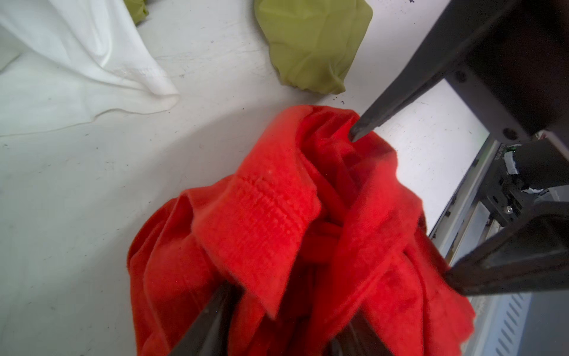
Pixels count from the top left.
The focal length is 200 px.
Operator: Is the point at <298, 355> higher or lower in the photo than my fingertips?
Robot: The point at <298, 355> is lower in the photo.
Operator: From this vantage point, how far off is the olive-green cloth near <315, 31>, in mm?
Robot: Relative to the camera, the olive-green cloth near <315, 31> sits at a depth of 197 millimeters.
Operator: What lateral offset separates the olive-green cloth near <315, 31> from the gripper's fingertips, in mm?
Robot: The off-center distance of the olive-green cloth near <315, 31> from the gripper centerline is 37 millimeters right.
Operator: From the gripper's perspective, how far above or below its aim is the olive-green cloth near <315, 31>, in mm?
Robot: Relative to where the jaws point in the wrist view, the olive-green cloth near <315, 31> is 118 millimeters up.
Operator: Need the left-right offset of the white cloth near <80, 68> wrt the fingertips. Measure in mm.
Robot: Laterally, the white cloth near <80, 68> lies away from the gripper tips by 152 millimeters left.
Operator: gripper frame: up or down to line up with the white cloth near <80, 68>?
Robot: To aim directly at the white cloth near <80, 68>, the end effector must shift, in its own frame, up.
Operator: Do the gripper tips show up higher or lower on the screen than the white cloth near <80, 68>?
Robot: The gripper tips are lower in the camera image.
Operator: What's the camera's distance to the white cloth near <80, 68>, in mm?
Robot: From the look of it, the white cloth near <80, 68> is 153 millimeters from the camera.
